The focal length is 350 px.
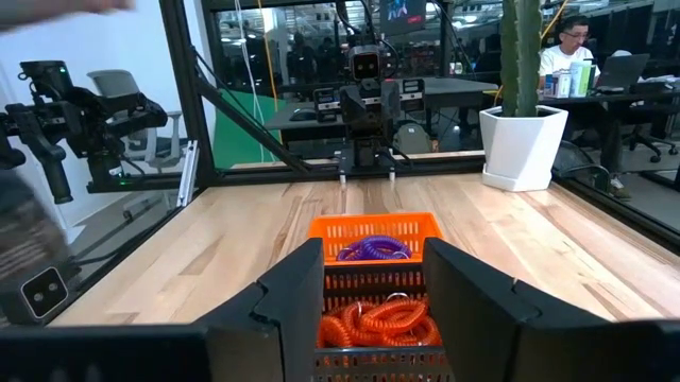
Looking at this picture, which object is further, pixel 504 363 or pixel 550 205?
pixel 550 205

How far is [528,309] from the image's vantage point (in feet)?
0.203

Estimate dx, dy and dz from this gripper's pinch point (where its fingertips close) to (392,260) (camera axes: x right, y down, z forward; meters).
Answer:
(0.038, 0.048, 0.230)

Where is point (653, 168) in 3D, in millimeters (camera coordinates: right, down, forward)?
(2101, -164, 2316)

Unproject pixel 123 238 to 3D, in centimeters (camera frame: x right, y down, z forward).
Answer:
(-36.2, 7.6, 56.7)

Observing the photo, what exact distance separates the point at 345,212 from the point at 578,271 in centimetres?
33.5

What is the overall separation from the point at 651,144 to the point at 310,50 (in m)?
2.508

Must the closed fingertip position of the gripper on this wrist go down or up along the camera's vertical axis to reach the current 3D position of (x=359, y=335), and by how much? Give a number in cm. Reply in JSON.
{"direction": "down", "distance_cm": 9.9}

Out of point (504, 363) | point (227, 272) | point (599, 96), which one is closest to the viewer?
point (504, 363)

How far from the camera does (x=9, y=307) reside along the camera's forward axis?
1.091 feet

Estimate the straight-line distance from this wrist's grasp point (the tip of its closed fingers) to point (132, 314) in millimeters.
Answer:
371

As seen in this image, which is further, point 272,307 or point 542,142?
point 542,142

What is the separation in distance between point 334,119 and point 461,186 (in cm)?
28.6

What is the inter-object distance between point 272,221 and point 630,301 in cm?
47.2

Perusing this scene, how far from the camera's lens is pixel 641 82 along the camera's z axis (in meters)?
2.028

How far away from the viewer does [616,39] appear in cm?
245.3

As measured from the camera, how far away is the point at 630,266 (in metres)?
0.398

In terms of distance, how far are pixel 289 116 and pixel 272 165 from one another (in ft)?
1.241

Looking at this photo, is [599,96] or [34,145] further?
[599,96]

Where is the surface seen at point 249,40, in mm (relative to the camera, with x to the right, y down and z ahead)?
(-766, -1237, 2809)

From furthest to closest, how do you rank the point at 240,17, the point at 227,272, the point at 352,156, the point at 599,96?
the point at 240,17 > the point at 599,96 > the point at 352,156 > the point at 227,272

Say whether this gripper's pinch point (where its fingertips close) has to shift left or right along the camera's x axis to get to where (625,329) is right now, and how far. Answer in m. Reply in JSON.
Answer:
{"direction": "right", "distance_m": 0.022}

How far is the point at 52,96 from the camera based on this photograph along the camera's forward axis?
24.35 inches

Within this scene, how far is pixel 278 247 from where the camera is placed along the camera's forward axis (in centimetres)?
49.3

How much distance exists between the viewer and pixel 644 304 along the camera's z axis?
34.1 cm

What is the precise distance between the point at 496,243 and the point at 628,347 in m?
0.464

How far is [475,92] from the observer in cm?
97.2
